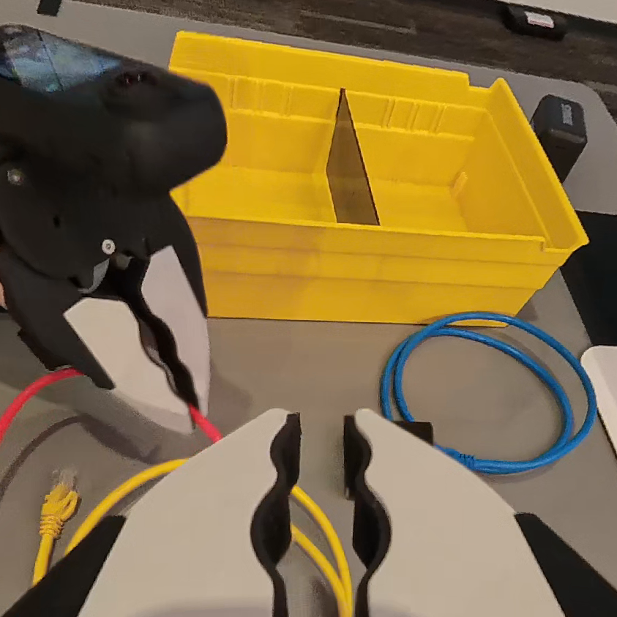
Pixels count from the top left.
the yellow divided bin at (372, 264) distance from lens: 42.8 centimeters
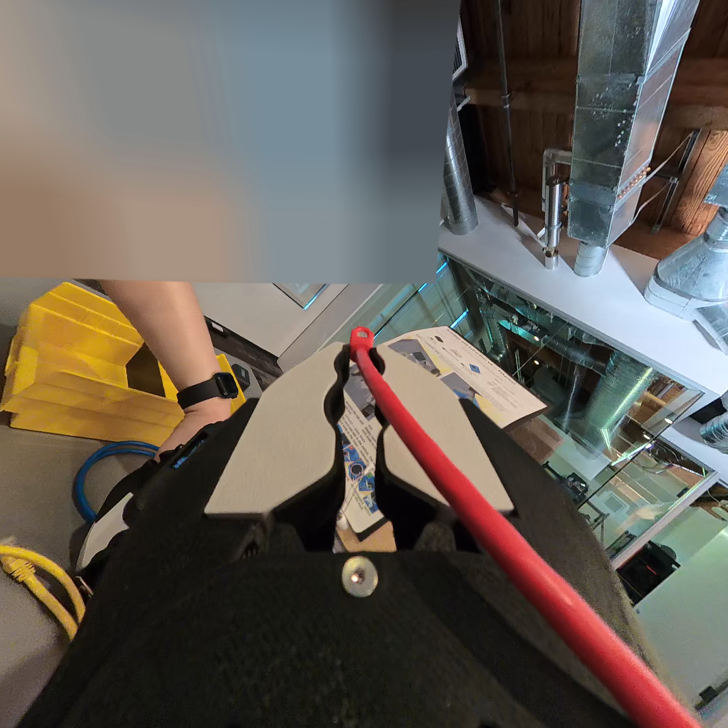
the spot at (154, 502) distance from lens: 6.7 centimeters
